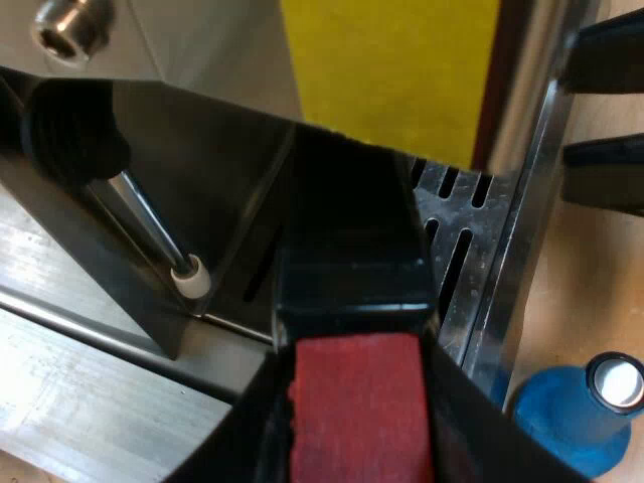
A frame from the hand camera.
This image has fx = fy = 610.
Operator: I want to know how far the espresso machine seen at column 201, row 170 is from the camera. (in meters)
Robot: 0.231 meters
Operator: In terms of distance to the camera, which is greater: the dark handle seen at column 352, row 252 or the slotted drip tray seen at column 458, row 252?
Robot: the slotted drip tray
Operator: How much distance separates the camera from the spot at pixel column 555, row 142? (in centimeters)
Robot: 29.6 centimeters
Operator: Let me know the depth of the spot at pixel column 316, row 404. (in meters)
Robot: 0.086 meters
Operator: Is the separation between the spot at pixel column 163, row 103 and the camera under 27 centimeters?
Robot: yes
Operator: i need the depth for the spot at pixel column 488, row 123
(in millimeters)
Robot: 76 millimeters
